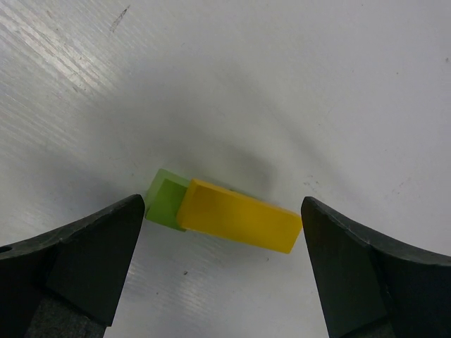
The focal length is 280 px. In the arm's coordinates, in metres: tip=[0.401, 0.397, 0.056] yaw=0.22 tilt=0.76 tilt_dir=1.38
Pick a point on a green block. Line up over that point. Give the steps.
Green block: pixel (163, 201)
Going straight down, the gripper lands at: (219, 201)
Gap right in the image: about -0.029 m
Gap up in the image: about 0.000 m
Image right, in the arm's axes = (cos(yaw), sin(yaw)) = (cos(0.22), sin(0.22)) = (0.976, 0.218)
Image up, in the arm's axes = (-sin(yaw), cos(yaw)) = (-0.218, 0.976)
Move = gap right * image right + gap up * image up = -0.029 * (0.976, 0.218) + 0.000 * (-0.218, 0.976) = (-0.028, -0.006) m
Target = tip + move = (0.401, 0.397) + (-0.028, -0.006) = (0.373, 0.391) m
Length of the move = sqrt((-0.028)^2 + (-0.006)^2) = 0.029 m
Lined up before the move (within 0.02 m)? 0.029 >= 0.02, so no
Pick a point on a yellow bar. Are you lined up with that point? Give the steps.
Yellow bar: pixel (239, 216)
Going straight down, the gripper lands at: (219, 201)
Gap right in the image: about 0.012 m
Gap up in the image: about -0.010 m
Image right, in the arm's axes = (cos(yaw), sin(yaw)) = (cos(0.22), sin(0.22)) = (0.976, 0.218)
Image up, in the arm's axes = (-sin(yaw), cos(yaw)) = (-0.218, 0.976)
Move = gap right * image right + gap up * image up = 0.012 * (0.976, 0.218) + (-0.010) * (-0.218, 0.976) = (0.014, -0.007) m
Target = tip + move = (0.401, 0.397) + (0.014, -0.007) = (0.415, 0.390) m
Length of the move = sqrt(0.014^2 + (-0.007)^2) = 0.016 m
Lined up (within 0.02 m)? 0.016 < 0.02, so yes
